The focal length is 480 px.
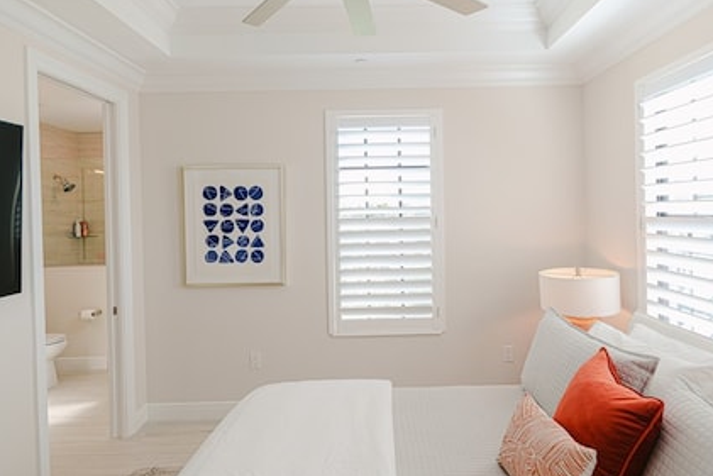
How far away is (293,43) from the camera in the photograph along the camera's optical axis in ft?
9.93

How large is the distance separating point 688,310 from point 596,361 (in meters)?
0.97

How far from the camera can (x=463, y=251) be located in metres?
3.51

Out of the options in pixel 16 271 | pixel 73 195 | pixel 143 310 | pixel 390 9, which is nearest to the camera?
pixel 16 271

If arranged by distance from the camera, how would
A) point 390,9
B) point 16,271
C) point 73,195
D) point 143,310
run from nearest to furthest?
1. point 16,271
2. point 390,9
3. point 143,310
4. point 73,195

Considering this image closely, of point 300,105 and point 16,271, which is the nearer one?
point 16,271

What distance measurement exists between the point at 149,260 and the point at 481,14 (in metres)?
2.86

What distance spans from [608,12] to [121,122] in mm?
3029

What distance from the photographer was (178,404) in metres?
3.62

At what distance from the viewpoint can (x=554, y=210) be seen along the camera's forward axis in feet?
11.4

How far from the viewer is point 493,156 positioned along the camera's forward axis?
11.4 ft

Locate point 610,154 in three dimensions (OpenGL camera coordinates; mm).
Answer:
(1636, 541, -3052)

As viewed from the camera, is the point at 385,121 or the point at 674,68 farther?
the point at 385,121

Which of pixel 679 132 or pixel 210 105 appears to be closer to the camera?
pixel 679 132

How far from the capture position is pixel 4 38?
2160 millimetres

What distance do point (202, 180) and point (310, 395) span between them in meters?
1.95

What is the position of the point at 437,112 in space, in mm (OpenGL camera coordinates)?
(590, 916, -3432)

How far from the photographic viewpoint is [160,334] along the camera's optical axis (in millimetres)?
3597

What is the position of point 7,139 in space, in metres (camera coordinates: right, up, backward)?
(-1.53, 0.44, -2.11)

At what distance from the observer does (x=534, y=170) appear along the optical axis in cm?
347

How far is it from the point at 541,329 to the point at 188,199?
2.50 metres

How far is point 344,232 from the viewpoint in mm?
3520

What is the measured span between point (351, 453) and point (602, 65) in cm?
282
